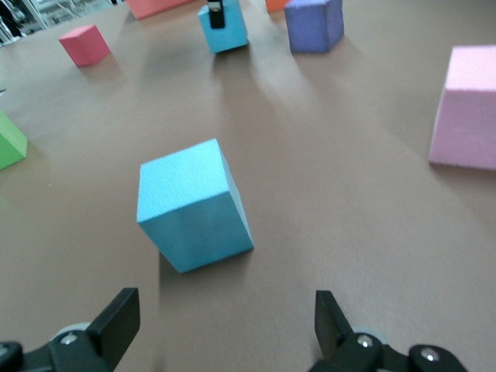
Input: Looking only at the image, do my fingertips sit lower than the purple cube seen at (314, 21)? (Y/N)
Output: Y.
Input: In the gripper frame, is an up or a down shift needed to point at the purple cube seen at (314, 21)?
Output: up
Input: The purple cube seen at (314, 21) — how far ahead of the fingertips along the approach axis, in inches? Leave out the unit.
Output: 10.1
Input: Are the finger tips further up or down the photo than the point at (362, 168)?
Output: Down.
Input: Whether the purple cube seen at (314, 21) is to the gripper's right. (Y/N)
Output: Y.
